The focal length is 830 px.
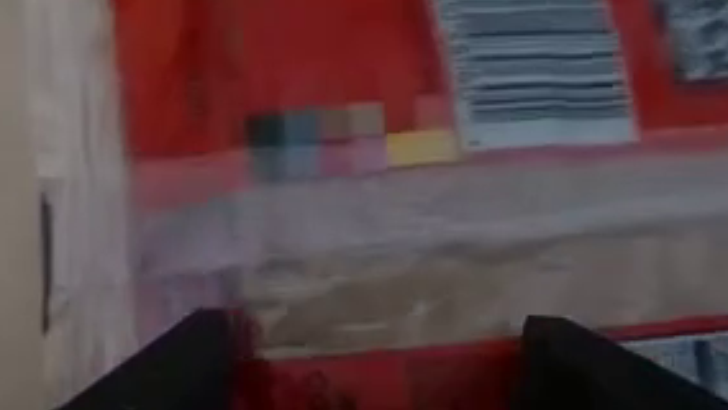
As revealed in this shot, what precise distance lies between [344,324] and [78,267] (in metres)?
0.037

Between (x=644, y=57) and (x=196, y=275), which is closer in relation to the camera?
(x=196, y=275)

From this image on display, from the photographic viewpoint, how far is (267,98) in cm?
11.1

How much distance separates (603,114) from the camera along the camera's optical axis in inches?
4.67

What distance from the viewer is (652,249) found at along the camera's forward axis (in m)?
0.116

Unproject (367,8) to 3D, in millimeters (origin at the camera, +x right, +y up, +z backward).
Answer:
(0, 28, -118)

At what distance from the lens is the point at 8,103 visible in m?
0.115

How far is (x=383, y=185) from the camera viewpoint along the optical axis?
0.110m

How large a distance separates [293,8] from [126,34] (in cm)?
2.3

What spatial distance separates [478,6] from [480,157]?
0.93 inches

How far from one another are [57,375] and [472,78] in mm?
69

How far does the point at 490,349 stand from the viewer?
10.7 cm

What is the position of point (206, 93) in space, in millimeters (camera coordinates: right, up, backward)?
(-21, 15, -110)

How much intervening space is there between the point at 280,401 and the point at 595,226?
0.049 metres

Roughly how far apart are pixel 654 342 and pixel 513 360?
0.066 feet

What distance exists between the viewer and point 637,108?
0.120 meters

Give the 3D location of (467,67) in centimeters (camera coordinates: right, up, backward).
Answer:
(1.4, 1.9, -11.7)

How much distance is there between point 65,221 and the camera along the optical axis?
0.112 m

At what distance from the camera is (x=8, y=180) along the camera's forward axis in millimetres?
112
